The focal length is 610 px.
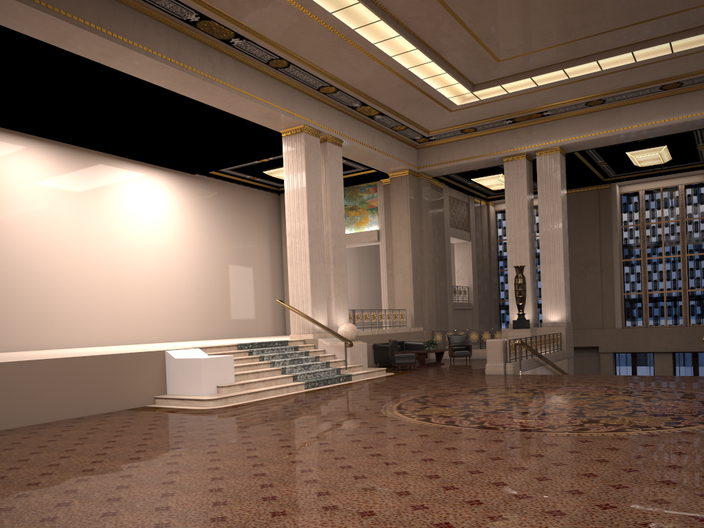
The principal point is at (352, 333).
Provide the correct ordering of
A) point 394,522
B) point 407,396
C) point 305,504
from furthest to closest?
point 407,396 → point 305,504 → point 394,522

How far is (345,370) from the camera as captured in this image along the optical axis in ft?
46.8

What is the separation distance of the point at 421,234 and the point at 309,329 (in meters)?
7.14

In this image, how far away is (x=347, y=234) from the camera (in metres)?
22.2

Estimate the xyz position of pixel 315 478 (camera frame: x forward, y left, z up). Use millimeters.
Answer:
(5189, 309, -1239)

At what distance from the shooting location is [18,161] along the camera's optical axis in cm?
1482

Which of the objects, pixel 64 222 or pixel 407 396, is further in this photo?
pixel 64 222

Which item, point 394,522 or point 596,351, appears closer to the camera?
point 394,522

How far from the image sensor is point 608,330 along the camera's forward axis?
928 inches

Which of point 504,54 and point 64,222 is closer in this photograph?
point 504,54

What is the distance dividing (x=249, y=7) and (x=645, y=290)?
18735 millimetres

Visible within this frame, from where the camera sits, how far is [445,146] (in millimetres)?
19925

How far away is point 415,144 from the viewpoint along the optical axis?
66.5 feet

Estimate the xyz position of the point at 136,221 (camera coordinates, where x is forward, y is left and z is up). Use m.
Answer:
(17.71, 6.30, 3.27)

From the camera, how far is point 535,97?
16679mm

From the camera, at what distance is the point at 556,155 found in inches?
717

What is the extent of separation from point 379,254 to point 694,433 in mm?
23948

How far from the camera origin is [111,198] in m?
17.0

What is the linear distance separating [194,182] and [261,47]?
25.2 feet

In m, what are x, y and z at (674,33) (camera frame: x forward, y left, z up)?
(13.42, -7.15, 6.65)

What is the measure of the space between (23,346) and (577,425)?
13.2 meters

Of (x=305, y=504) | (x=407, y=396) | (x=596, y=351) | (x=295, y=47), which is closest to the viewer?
(x=305, y=504)

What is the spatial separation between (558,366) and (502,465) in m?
12.7
